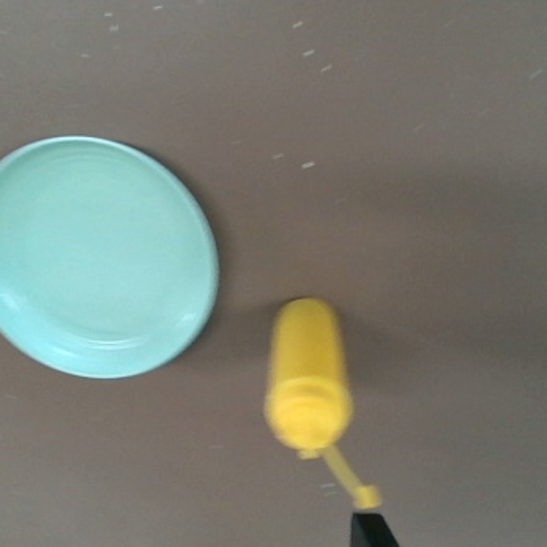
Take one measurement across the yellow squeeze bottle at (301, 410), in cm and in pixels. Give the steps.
Real span ≈ 5.2 cm
Edge pixels: (268, 419), (351, 399)
Span in pixels = sqrt((351 - 268)^2 + (419 - 399)^2) = 85 px
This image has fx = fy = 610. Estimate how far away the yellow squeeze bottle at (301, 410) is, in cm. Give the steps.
Distance from the camera = focal length * real span / span in pixels = 610 * 5.2 / 85 = 37.3 cm
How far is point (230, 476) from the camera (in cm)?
57.2
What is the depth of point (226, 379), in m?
0.530
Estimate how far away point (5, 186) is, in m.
0.467
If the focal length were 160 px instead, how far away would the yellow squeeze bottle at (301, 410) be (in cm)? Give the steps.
Distance from the camera = focal length * real span / span in pixels = 160 * 5.2 / 85 = 9.8 cm
